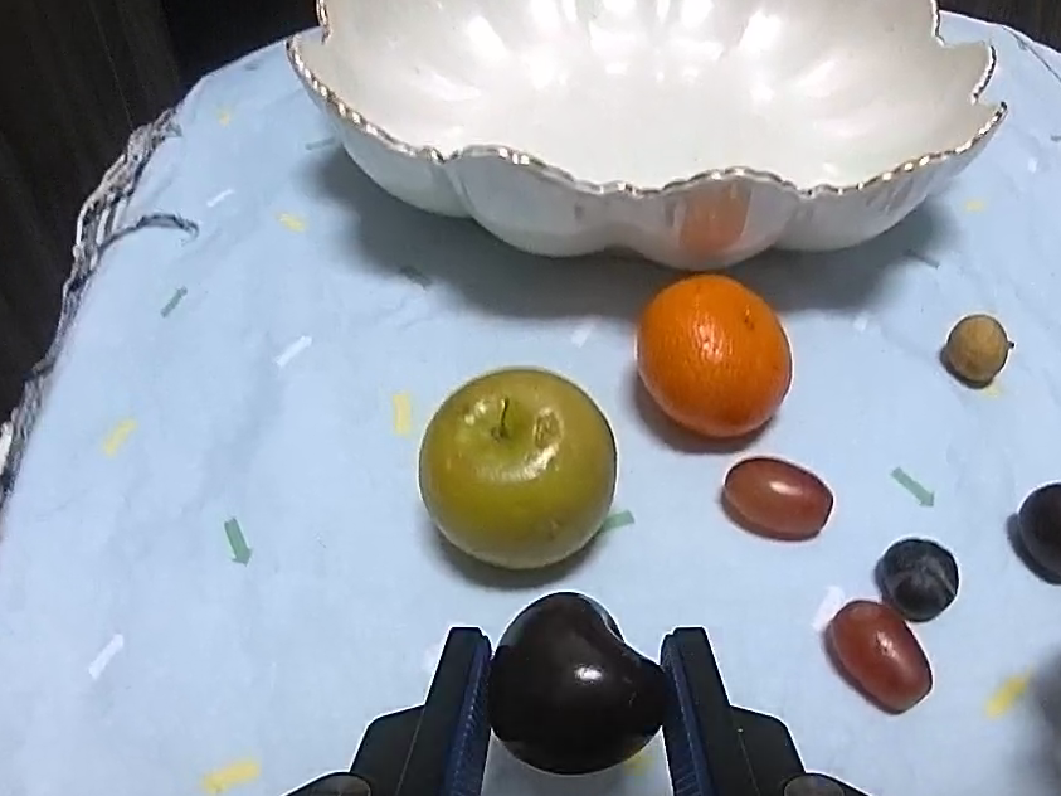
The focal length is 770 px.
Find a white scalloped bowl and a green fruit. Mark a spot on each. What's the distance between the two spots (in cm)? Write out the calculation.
White scalloped bowl: at (706, 100), depth ≈ 32.9 cm
Green fruit: at (517, 469), depth ≈ 16.9 cm
Gap in the image plane ≈ 18.5 cm
Depth gap = 32.9 − 16.9 = 16.0 cm
Distance = √(gap in the image plane² + depth gap²) = √(18.5² + 16.0²) = 24.5 cm
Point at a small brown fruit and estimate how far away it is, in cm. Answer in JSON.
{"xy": [978, 344], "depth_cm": 22.3}
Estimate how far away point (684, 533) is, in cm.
20.1
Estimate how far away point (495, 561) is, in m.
0.18
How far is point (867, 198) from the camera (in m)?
0.21
